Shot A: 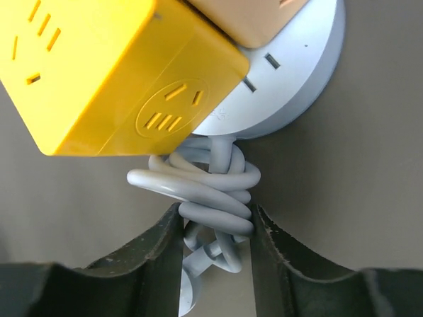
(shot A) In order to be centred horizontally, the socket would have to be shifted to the left.
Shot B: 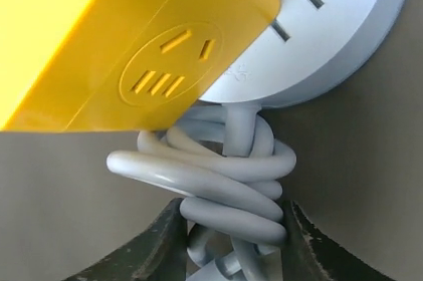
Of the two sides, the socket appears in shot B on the right.
